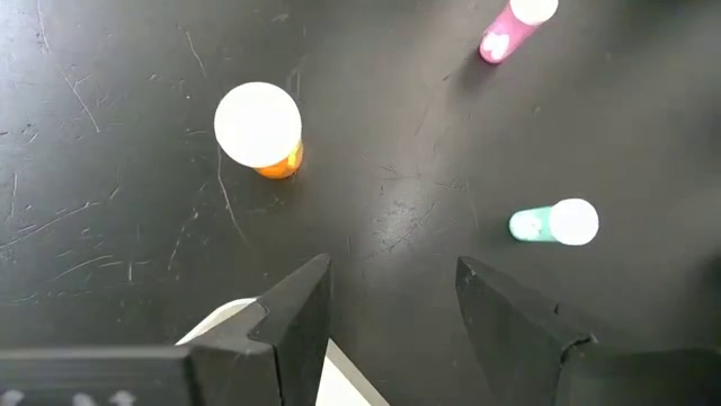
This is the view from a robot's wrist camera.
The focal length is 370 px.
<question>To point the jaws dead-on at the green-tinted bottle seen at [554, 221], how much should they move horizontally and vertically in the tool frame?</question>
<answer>Right: 98 mm, down: 23 mm</answer>
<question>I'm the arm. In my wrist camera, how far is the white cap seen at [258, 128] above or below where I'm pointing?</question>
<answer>Up: 30 mm</answer>
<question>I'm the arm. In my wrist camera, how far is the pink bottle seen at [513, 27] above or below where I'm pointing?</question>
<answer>Up: 83 mm</answer>
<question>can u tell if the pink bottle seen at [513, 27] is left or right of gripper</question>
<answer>Right</answer>
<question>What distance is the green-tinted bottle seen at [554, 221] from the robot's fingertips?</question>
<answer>138 mm</answer>
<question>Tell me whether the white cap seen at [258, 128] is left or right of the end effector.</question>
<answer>Left</answer>
